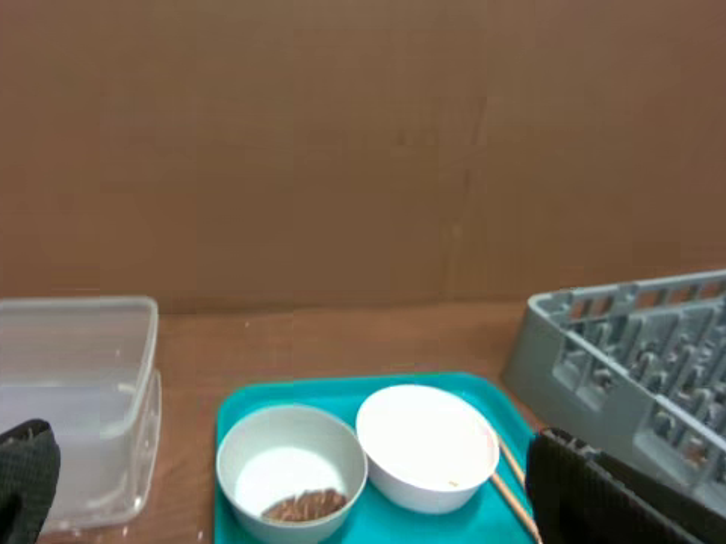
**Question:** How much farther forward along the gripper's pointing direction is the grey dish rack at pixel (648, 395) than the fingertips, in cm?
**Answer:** Approximately 25.0 centimetres.

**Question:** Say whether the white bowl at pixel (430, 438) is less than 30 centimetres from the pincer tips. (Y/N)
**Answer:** N.

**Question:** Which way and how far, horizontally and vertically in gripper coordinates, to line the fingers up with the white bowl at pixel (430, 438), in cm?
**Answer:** Right by 12.9 centimetres; down by 27.5 centimetres.

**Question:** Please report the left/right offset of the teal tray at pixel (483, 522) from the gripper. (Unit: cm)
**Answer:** Right by 15.7 centimetres.

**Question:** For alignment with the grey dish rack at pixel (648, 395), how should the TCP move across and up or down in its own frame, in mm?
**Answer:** Right by 295 millimetres; down by 198 millimetres.

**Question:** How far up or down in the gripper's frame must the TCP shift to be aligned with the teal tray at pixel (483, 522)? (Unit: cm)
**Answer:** Down by 29.2 centimetres.

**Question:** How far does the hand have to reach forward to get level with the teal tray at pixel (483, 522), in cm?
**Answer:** Approximately 20.3 centimetres.

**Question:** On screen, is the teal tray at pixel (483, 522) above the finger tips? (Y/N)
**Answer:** N.

